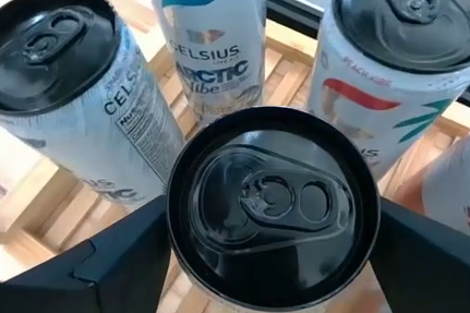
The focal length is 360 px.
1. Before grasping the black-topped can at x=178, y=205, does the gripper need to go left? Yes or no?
Yes
